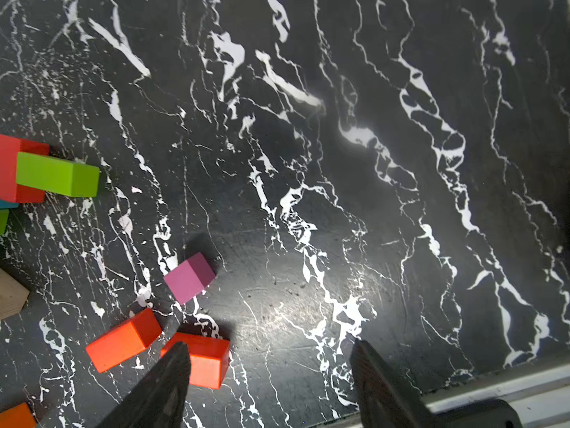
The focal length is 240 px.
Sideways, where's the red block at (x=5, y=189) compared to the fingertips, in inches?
left 10.6 in
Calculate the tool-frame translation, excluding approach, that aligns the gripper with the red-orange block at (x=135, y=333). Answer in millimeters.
left 136 mm; down 106 mm
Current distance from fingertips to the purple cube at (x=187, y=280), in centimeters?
14.6 cm
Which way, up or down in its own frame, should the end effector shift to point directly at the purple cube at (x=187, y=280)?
down
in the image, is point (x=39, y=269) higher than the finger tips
yes
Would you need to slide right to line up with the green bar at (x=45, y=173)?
no
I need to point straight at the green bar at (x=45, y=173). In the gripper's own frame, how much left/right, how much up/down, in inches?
left 8.7 in; up 0.9 in
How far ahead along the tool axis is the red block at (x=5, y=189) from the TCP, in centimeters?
15.6 cm
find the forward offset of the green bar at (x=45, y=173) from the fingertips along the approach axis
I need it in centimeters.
15.4 cm
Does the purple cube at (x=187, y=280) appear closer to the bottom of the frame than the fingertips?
no
